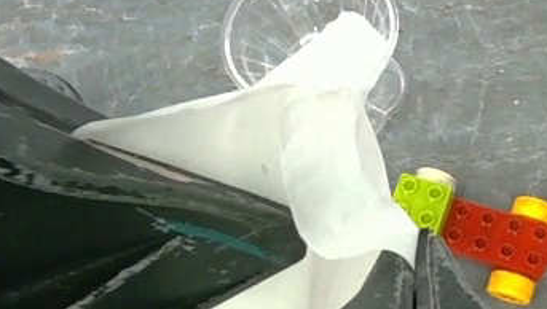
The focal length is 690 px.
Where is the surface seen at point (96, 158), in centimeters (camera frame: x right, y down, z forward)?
(-2.8, 0.1, 12.3)

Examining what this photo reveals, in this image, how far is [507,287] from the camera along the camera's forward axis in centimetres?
37.9

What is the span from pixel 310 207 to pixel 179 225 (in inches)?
1.08

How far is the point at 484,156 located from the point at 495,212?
2.23 inches

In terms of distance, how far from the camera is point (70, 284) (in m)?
0.134

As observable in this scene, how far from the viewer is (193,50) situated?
531mm

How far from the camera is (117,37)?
554mm

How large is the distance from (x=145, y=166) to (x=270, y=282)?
4.4 cm

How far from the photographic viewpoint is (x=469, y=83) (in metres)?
0.460

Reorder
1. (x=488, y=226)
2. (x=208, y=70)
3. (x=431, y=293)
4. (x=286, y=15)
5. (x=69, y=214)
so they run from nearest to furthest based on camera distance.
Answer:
(x=431, y=293), (x=69, y=214), (x=488, y=226), (x=286, y=15), (x=208, y=70)

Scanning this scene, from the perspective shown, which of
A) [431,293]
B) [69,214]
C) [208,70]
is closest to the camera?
[431,293]

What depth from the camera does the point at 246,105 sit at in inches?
5.78

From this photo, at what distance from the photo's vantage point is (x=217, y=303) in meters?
0.154

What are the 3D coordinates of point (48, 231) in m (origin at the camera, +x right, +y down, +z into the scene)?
(-0.036, 0.013, 0.125)

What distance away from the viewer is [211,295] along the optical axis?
153mm

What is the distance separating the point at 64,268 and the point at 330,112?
0.191 feet

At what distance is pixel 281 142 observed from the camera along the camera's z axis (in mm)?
150

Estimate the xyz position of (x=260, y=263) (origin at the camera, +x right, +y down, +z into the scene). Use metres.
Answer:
(-0.002, 0.024, 0.157)

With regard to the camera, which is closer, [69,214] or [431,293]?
[431,293]

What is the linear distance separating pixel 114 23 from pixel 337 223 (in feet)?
1.469

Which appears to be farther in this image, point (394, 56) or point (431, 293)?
point (394, 56)

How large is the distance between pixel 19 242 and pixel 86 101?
42.9 centimetres

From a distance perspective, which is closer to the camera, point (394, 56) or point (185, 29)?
point (394, 56)
